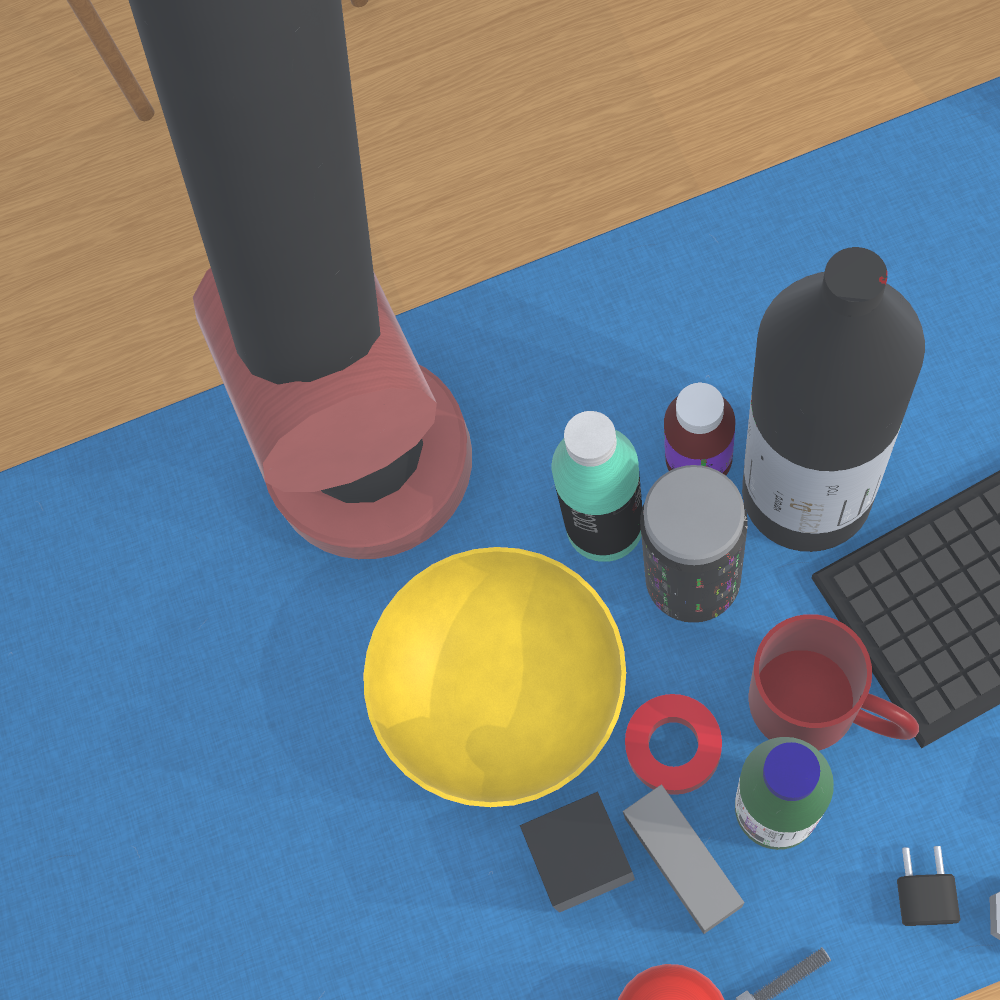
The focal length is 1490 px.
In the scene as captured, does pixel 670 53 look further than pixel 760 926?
Yes

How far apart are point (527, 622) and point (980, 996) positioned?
41.89 inches

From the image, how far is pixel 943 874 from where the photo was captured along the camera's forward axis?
2.953 ft

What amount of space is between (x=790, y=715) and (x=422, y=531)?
0.273 meters

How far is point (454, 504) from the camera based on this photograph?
1.025m

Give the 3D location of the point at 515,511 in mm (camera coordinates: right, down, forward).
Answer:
(11, 8, 1032)

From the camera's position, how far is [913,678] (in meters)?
0.945

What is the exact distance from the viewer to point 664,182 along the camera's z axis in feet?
7.109

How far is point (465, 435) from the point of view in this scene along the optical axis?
102.1cm

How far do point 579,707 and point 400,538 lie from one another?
0.541ft

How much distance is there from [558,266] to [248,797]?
437 mm

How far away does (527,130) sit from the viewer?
222.3 centimetres

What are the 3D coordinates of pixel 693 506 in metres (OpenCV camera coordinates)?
(0.113, 0.004, 0.869)

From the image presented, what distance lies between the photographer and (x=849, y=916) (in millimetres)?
918

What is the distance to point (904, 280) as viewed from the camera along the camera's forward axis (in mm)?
1055

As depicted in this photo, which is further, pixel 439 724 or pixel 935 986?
pixel 439 724

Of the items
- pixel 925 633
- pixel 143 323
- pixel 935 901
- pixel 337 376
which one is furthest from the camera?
pixel 143 323
